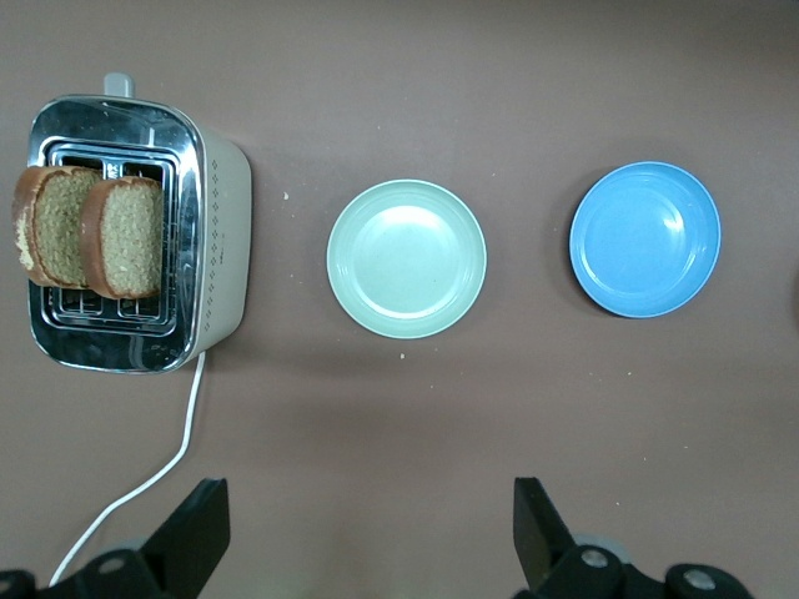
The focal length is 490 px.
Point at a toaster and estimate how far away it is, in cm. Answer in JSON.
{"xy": [115, 134], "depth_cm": 42.0}
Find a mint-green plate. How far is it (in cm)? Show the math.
Position in the image: (406, 248)
Opposite edges: (350, 203), (462, 315)
Span in pixels = sqrt((462 - 350)**2 + (315 - 203)**2) = 158 px
Real span ~ 20.0 cm
Depth = focal length * real span / span in pixels = 490 * 20.0 / 158 = 62.0 cm
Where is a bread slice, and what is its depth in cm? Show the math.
Position in the image: (51, 194)
Opposite edges: (44, 285), (60, 166)
Span in pixels = sqrt((60 - 44)**2 + (285 - 166)**2) = 120 px
Real span ~ 10.1 cm
Depth = focal length * real span / span in pixels = 490 * 10.1 / 120 = 41.2 cm
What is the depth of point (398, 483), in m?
0.674
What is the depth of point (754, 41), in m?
0.612
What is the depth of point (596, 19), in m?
0.600
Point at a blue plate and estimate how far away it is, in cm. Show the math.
Position in the image: (644, 243)
Opposite edges: (645, 162), (645, 317)
Span in pixels = 317 - 162 = 155 px
Real span ~ 19.8 cm
Depth = focal length * real span / span in pixels = 490 * 19.8 / 155 = 62.6 cm
